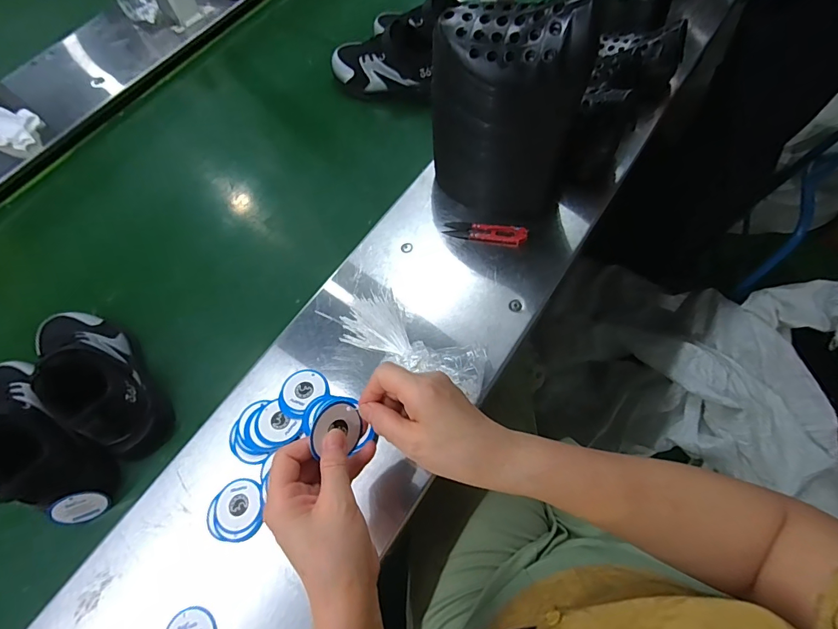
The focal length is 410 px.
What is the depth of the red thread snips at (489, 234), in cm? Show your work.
Endpoints: (441, 231), (527, 238)
Real size ≈ 10.8 cm
Apparent size = sqrt((527 - 441)^2 + (238 - 231)^2) = 86 px
Depth = focal length * real size / apparent size = 410 * 10.8 / 86 = 51.5 cm
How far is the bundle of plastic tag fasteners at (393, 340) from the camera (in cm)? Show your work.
Endpoints: (334, 320), (481, 389)
Real size ≈ 17.8 cm
Apparent size = sqrt((481 - 334)^2 + (389 - 320)^2) = 162 px
Depth = focal length * real size / apparent size = 410 * 17.8 / 162 = 45.0 cm
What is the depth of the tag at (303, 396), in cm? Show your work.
Endpoints: (280, 407), (322, 374)
Real size ≈ 5.8 cm
Apparent size = sqrt((322 - 280)^2 + (407 - 374)^2) = 53 px
Depth = focal length * real size / apparent size = 410 * 5.8 / 53 = 44.9 cm
